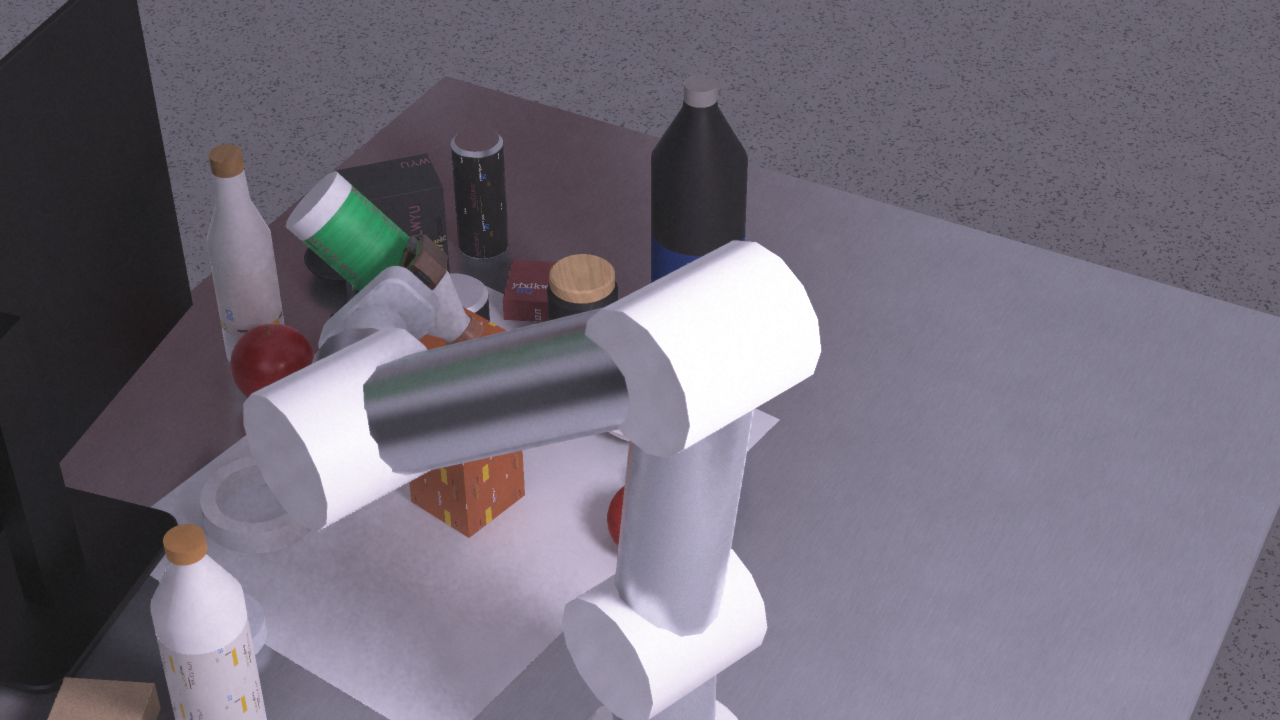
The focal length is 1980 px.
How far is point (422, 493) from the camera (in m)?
1.758
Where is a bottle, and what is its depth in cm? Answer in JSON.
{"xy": [204, 634], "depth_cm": 145.6}
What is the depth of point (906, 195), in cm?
352.4
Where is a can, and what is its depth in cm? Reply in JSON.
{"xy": [480, 193], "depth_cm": 200.9}
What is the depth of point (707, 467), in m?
1.257
